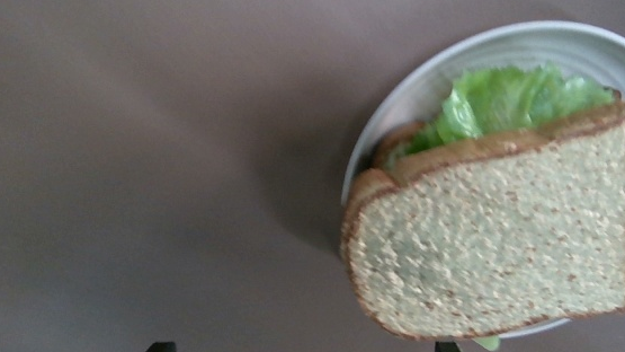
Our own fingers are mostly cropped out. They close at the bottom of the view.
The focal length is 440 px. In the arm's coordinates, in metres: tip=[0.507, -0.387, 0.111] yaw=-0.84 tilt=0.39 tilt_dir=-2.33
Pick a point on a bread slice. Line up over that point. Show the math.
Bread slice: pixel (494, 234)
Spot straight below the gripper: (310, 198)
Gap right in the image ~ 0.086 m
Gap up in the image ~ 0.017 m (as if seen from straight overhead; perspective puts the point's pixel below the landing spot)
Image right, in the arm's axes = (cos(yaw), sin(yaw)) = (cos(-0.84), sin(-0.84)) = (0.667, -0.745)
Image up, in the arm's axes = (-sin(yaw), cos(yaw)) = (0.745, 0.667)
Move = gap right * image right + gap up * image up = 0.086 * (0.667, -0.745) + 0.017 * (0.745, 0.667) = (0.070, -0.053) m
New position = tip + move = (0.507, -0.387) + (0.070, -0.053) = (0.577, -0.440) m
Distance to move = sqrt(0.070**2 + (-0.053)**2) = 0.088 m
Lined up to begin with (within 0.02 m)? 0.088 >= 0.02, so no
